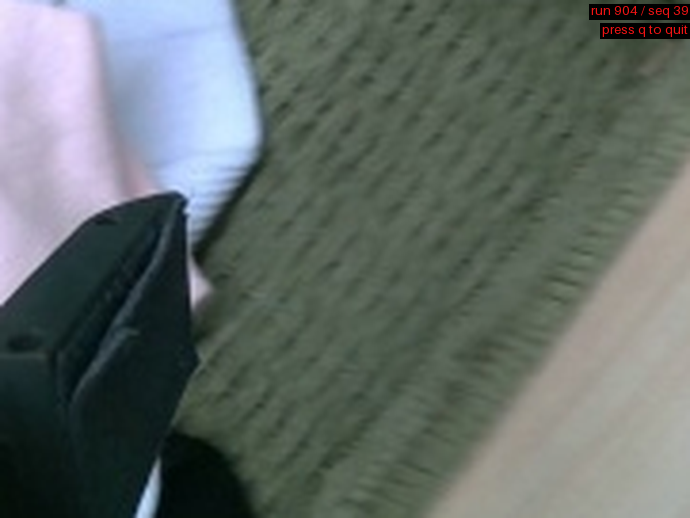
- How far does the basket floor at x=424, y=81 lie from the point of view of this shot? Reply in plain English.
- Its depth is about 25.7 cm.
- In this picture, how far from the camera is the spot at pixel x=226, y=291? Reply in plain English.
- I'd say 24.5 cm.
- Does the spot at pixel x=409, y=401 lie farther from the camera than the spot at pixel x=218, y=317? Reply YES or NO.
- NO
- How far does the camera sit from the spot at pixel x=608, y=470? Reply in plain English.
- Depth: 25.1 cm.
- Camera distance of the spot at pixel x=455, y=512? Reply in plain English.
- I'd say 24.6 cm.
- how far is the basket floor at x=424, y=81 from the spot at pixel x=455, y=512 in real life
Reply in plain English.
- Somewhere around 13.0 cm.
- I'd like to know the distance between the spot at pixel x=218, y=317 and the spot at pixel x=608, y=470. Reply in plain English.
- That's roughly 12.5 cm.
